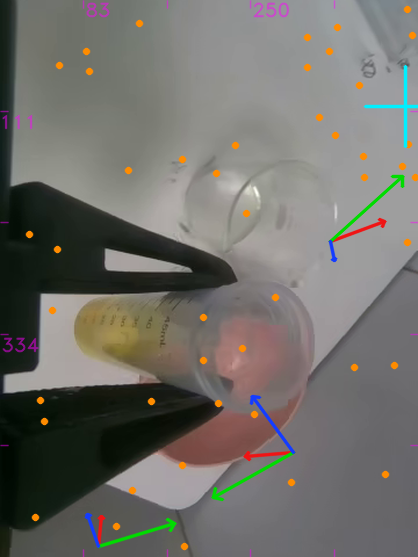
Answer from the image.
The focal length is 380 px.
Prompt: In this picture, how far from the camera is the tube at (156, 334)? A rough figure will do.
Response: approx. 112 millimetres

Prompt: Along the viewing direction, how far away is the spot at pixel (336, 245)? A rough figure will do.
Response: approx. 395 millimetres

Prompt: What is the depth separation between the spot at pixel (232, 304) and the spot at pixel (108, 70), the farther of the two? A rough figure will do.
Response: approx. 179 millimetres

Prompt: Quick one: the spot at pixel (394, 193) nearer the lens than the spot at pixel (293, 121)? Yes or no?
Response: no

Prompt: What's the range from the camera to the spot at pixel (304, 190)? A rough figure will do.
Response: approx. 285 millimetres

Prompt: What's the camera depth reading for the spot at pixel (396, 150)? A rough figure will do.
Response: approx. 388 millimetres

